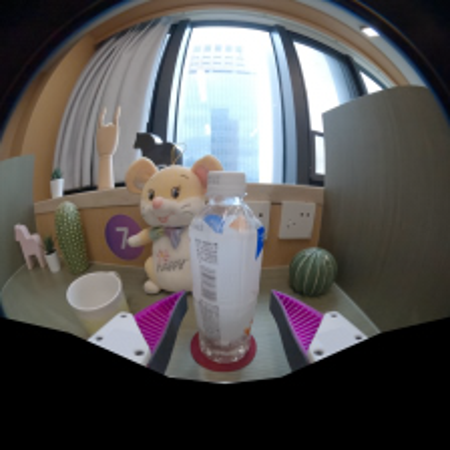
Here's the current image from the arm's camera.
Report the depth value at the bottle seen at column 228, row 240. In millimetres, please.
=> It's about 123 mm away.
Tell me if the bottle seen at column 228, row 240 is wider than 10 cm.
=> nope
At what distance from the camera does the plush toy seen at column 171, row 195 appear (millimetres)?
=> I'd estimate 272 mm.
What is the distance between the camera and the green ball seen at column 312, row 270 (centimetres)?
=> Estimated at 27.9 cm.
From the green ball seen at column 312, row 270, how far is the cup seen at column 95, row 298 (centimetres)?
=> Roughly 37.1 cm.
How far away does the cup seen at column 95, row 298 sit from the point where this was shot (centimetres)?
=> Its depth is about 19.9 cm.
